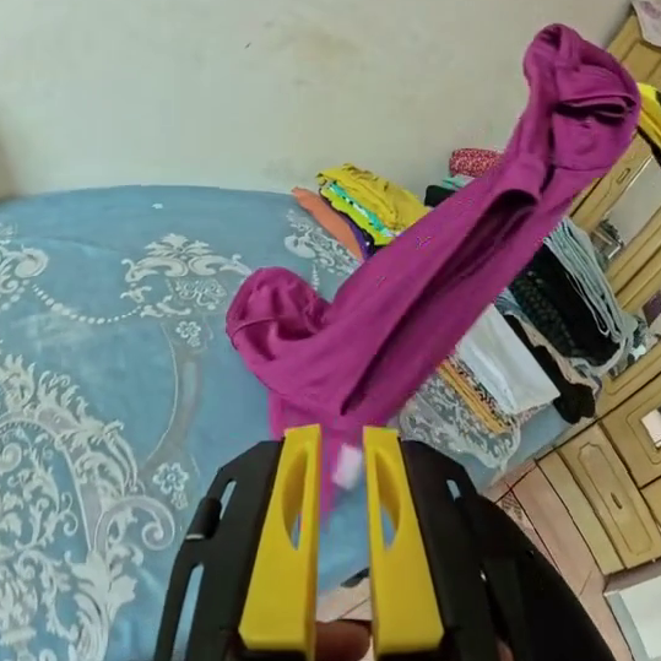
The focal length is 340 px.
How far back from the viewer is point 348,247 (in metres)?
1.14

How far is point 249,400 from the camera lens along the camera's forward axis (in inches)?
22.33

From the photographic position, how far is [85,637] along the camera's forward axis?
0.21 meters

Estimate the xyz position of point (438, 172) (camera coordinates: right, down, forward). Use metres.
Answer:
(0.501, -0.798, 1.610)

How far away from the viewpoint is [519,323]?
3.719 ft

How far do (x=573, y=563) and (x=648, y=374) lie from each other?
3.594 feet

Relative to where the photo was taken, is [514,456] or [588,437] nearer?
[514,456]

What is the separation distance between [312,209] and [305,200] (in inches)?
1.79

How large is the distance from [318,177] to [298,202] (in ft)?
0.39

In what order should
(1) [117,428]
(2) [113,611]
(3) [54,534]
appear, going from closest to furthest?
(2) [113,611], (3) [54,534], (1) [117,428]

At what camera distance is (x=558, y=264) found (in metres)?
1.10

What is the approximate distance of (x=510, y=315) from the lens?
1144 mm

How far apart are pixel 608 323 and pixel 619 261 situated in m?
0.80

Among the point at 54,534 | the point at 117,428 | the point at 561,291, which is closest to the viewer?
the point at 54,534

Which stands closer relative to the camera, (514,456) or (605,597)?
(514,456)

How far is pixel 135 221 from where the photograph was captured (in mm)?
846

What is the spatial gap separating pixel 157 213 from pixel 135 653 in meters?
0.99

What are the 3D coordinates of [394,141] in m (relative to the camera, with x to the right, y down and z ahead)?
(0.251, -0.812, 1.385)

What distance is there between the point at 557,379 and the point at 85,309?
4.236 ft

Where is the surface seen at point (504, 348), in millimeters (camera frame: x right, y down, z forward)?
(498, 29, 929)

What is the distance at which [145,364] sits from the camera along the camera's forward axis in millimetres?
543

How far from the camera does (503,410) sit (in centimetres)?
76.6
